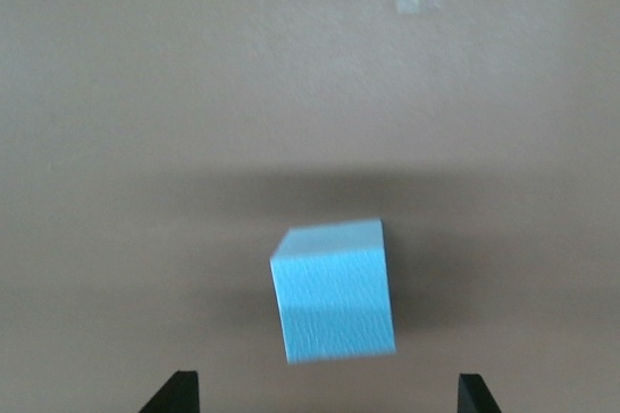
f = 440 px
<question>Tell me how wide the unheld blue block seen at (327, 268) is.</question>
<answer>5.8 cm</answer>
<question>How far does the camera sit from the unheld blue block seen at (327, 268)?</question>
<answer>22.7 cm</answer>
